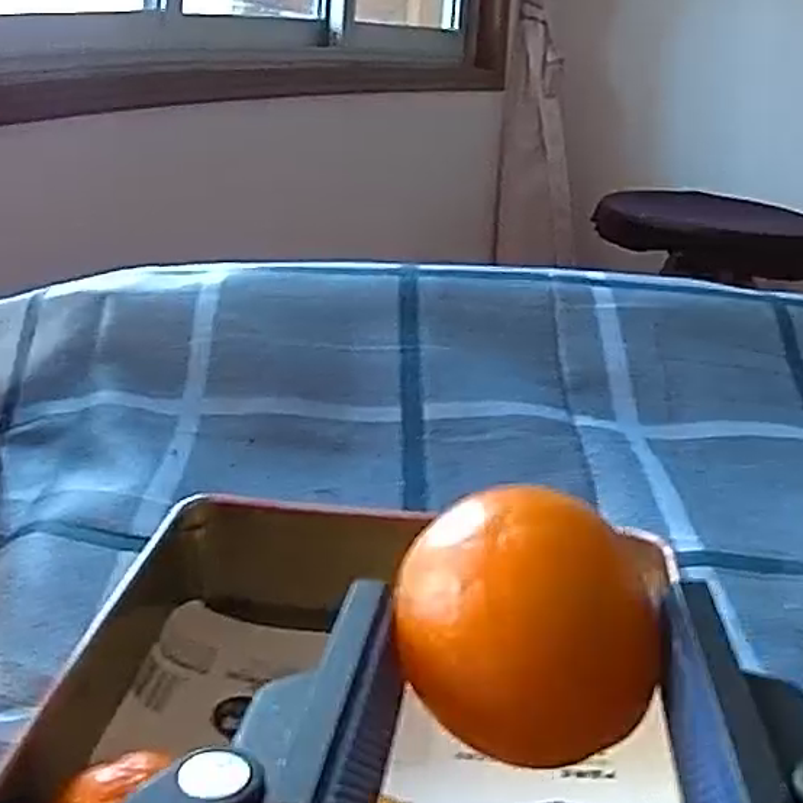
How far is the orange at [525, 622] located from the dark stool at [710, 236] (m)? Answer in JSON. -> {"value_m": 2.088}
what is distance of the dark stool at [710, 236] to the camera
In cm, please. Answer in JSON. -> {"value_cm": 210.8}
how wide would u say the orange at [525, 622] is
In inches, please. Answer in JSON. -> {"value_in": 1.3}
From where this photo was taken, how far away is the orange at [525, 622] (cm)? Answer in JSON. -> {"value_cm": 10.4}
